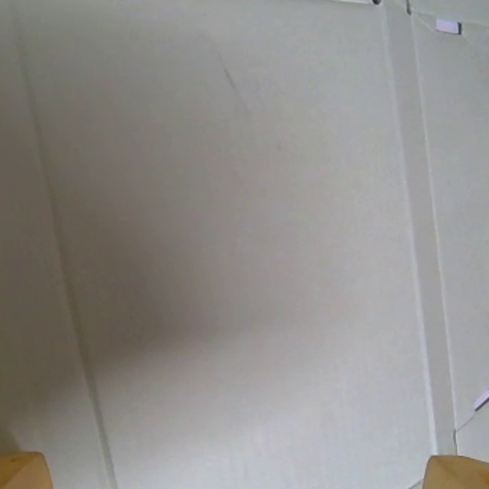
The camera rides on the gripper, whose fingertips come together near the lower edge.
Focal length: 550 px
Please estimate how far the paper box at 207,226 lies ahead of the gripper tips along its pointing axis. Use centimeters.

Around 4.7cm to go.

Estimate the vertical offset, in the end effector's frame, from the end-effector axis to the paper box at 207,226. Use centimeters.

It's 2.8cm up.

